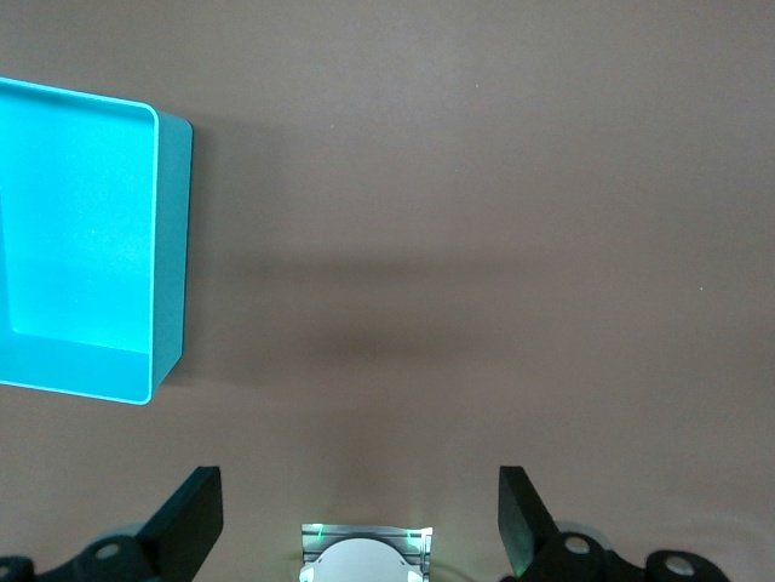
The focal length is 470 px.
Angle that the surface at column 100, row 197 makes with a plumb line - 89 degrees
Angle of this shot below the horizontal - 72 degrees
